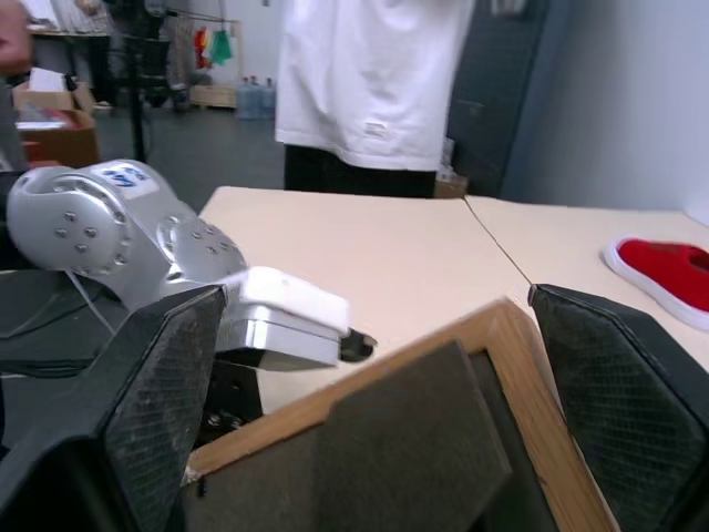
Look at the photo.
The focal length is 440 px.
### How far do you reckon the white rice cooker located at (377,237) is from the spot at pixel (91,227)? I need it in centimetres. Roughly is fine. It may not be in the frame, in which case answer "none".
none

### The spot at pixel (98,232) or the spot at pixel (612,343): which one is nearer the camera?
spot at pixel (612,343)

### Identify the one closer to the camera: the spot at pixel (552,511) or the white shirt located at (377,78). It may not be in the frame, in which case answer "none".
spot at pixel (552,511)

